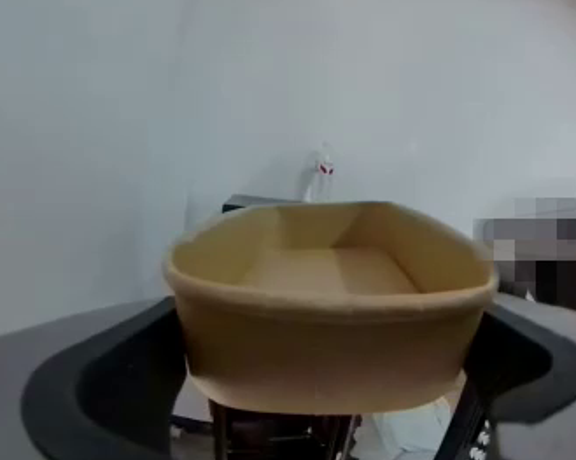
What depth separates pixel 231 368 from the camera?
8.7 cm

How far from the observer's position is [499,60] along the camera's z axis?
0.838 metres

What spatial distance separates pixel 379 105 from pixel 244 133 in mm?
530

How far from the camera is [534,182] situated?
3.161ft

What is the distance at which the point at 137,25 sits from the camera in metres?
0.552

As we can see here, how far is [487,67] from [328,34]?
77.0 cm

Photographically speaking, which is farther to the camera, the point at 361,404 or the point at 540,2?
the point at 540,2

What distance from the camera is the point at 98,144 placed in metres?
0.577

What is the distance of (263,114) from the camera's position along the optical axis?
89.8 cm

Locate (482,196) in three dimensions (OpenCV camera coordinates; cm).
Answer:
(84.8, -11.4, 97.6)

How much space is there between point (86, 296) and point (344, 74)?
1102mm

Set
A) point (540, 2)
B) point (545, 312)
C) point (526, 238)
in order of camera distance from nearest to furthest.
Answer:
1. point (545, 312)
2. point (526, 238)
3. point (540, 2)

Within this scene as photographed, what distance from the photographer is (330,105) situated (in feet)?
2.943

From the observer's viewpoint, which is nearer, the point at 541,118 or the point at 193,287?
the point at 193,287

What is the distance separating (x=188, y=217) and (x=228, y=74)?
1.820 ft

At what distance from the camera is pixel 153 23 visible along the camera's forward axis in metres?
0.613

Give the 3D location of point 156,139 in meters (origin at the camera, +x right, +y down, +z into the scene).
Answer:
(-0.472, -0.304, 0.856)

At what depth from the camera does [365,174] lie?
0.951 m

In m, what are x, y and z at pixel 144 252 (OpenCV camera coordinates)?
(-0.517, 0.096, 0.926)

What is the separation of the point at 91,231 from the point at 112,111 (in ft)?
1.042

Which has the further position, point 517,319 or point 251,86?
point 251,86

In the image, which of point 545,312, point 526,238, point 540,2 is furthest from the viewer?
point 540,2

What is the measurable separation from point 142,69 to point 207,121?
0.293 meters
